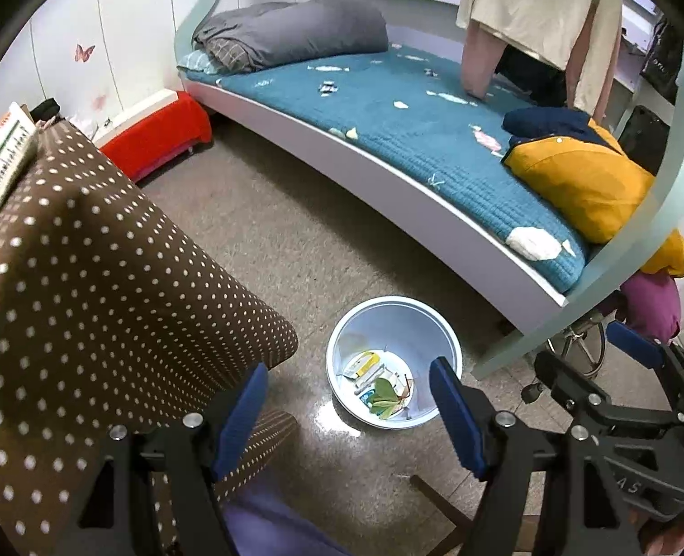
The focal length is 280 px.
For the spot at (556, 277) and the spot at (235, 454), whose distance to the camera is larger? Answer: spot at (556, 277)
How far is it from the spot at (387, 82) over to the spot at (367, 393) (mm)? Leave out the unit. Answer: 977
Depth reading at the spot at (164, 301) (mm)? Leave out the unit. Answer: 152
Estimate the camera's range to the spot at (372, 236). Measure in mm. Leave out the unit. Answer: 944
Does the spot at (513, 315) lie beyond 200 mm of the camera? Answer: yep
